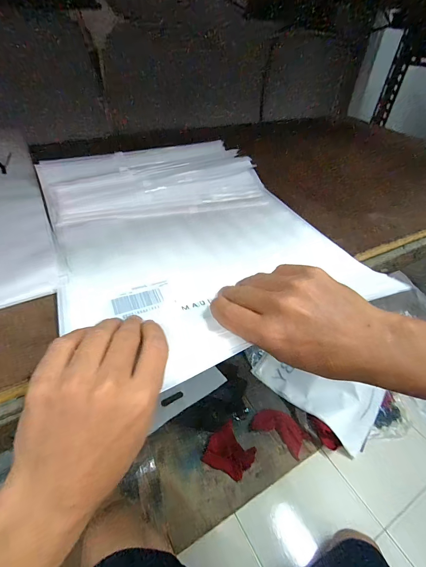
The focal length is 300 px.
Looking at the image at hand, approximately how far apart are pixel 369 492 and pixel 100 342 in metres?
0.942

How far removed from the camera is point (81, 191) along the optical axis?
0.417 meters

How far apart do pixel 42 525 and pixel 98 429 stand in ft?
0.184

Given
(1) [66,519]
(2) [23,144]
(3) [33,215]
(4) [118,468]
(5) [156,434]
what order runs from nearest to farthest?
(1) [66,519]
(4) [118,468]
(3) [33,215]
(2) [23,144]
(5) [156,434]

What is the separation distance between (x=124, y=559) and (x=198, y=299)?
0.537m

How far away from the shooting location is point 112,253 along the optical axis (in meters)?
0.345

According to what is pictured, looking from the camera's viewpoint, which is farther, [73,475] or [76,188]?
[76,188]

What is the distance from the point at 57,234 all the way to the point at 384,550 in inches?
40.36

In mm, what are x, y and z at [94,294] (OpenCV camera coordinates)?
(-116, 11, 295)

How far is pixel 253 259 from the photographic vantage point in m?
0.351

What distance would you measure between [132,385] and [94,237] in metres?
0.234

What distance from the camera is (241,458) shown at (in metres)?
0.840

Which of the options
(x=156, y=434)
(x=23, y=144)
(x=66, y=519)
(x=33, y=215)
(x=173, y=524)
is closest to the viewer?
(x=66, y=519)

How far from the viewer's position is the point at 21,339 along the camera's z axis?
255mm

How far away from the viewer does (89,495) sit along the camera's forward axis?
0.181 metres

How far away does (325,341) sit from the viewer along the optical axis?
21.3 cm

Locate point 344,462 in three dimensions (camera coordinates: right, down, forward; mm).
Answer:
(369, 504, 847)

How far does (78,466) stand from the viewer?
0.573 feet

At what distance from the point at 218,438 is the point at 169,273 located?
0.718 metres

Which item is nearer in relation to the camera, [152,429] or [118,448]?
[118,448]

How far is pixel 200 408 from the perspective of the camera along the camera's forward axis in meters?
0.912

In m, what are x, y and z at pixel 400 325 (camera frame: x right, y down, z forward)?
(0.136, 0.031, 0.219)
